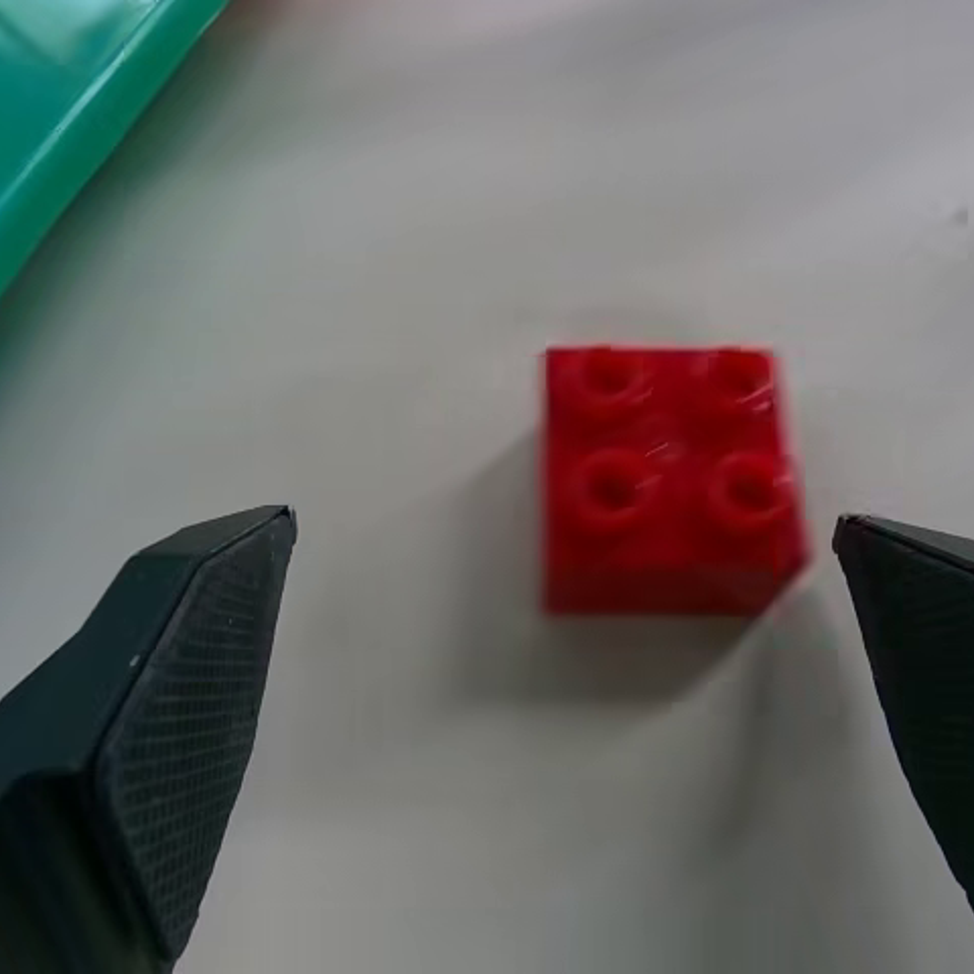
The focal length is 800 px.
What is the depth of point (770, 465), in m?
0.100
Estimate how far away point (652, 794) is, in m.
0.104
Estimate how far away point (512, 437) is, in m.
0.129
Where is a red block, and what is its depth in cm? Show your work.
Pixel: (668, 485)
Edges: (675, 350), (675, 613)
Size in pixels = 613 - 350 = 263 px
True size: about 3.7 cm
Depth = focal length * true size / size in pixels = 800 * 3.7 / 263 = 11.3 cm
